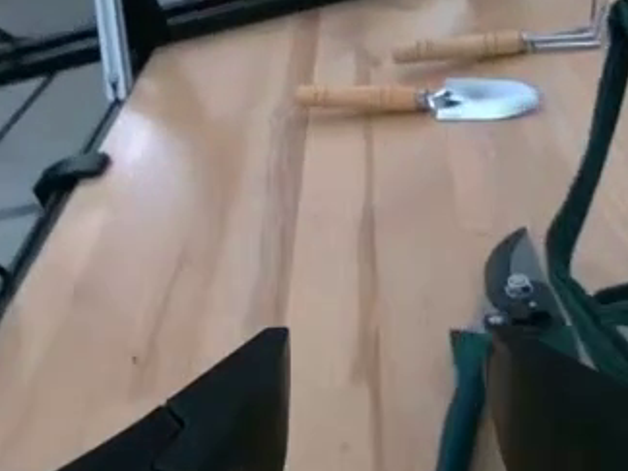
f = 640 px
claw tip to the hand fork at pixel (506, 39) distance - 0.405 m.
